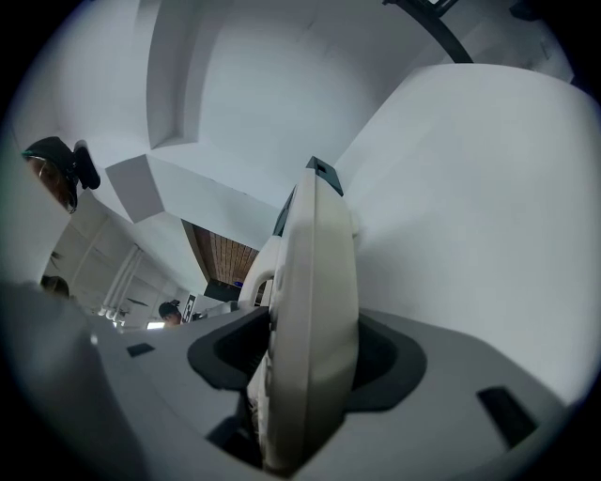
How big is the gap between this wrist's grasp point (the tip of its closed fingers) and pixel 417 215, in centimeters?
13.5

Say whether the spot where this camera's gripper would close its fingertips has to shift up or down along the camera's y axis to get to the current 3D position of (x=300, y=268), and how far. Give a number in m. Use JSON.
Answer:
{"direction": "up", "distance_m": 0.035}

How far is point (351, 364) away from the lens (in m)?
0.069

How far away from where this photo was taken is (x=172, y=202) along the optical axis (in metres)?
0.573

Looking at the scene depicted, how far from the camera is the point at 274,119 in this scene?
1.384ft

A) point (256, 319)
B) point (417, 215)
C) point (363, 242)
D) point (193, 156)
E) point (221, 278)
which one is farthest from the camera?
point (221, 278)

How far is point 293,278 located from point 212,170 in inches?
23.19

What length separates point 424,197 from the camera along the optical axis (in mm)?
106

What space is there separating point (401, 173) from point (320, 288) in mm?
163

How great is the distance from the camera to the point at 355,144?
288 mm

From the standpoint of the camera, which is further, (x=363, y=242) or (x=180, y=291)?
(x=180, y=291)

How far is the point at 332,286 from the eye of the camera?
88 mm

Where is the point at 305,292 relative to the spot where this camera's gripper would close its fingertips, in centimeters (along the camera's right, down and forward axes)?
(0.9, -2.2, -2.7)

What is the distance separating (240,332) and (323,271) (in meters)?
0.062

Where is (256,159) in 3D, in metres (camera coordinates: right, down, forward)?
(-0.199, -0.348, 0.555)

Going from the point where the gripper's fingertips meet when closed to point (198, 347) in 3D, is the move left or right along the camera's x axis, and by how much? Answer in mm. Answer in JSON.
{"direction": "left", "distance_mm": 39}

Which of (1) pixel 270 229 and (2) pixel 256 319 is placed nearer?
(2) pixel 256 319

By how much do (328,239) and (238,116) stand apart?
617mm

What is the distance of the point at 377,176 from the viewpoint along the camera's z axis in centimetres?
18.0

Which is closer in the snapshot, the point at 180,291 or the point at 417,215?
the point at 417,215

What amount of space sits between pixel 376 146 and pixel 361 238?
0.574ft

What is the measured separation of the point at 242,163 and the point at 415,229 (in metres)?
0.666

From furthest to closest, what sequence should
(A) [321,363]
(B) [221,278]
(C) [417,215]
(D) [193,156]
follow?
(B) [221,278], (D) [193,156], (C) [417,215], (A) [321,363]

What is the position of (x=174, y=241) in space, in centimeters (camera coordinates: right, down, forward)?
(-121.6, 2.5, 107.6)

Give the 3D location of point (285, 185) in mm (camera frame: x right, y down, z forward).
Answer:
(-79, -255, 648)

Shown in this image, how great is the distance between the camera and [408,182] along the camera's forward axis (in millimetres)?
128

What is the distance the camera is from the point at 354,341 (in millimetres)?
76
